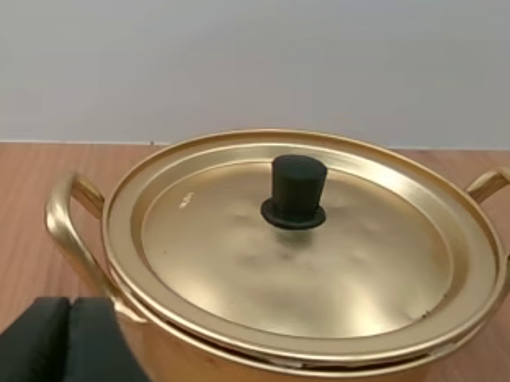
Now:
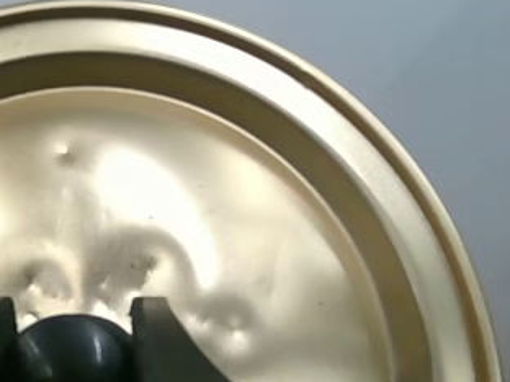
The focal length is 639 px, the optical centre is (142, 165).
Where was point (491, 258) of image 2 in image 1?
out of view
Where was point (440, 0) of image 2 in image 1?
out of view
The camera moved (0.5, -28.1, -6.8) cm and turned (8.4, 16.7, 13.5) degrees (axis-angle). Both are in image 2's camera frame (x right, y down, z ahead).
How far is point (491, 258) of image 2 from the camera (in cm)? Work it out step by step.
Match in image 1: out of view, so can't triangulate
Depth by eye ≈ 62.4 cm
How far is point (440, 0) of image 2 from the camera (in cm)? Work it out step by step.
Match in image 1: out of view, so can't triangulate
Depth by eye ≈ 50.7 cm
